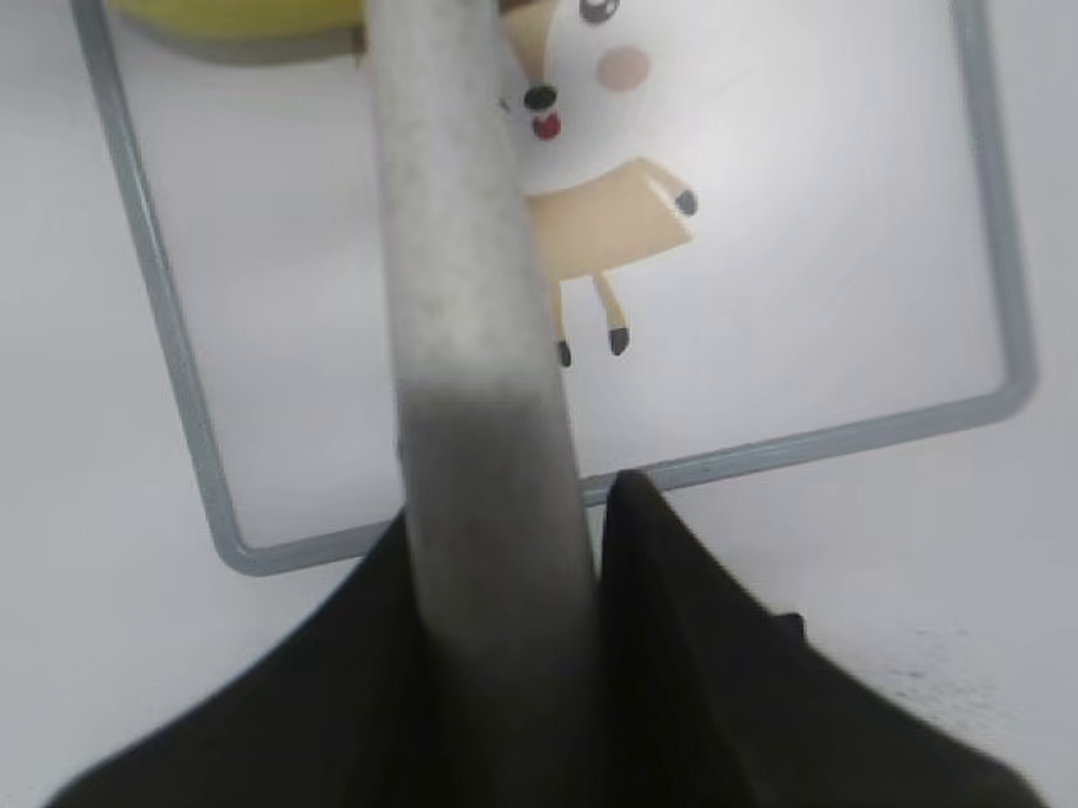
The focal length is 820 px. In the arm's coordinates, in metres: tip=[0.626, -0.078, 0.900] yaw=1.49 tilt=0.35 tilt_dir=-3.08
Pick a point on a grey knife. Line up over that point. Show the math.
Grey knife: pixel (457, 253)
Spot straight below the gripper: (534, 546)
Offset right in the picture ≈ -0.006 m
Offset up in the picture ≈ 0.041 m
Picture right, in the arm's axes = (cos(yaw), sin(yaw)) = (cos(1.49), sin(1.49)) = (0.081, 0.997)
Picture up, in the arm's axes = (-sin(yaw), cos(yaw)) = (-0.997, 0.081)
Move = offset right × picture right + offset up × picture up = -0.006 × (0.081, 0.997) + 0.041 × (-0.997, 0.081) = (-0.041, -0.003) m
Goal = tip + move = (0.626, -0.078) + (-0.041, -0.003) = (0.585, -0.081) m
Distance to move = √((-0.041)² + (-0.003)²) = 0.041 m
Lined up before the move (within 0.02 m)? 0.041 ≥ 0.02, so no
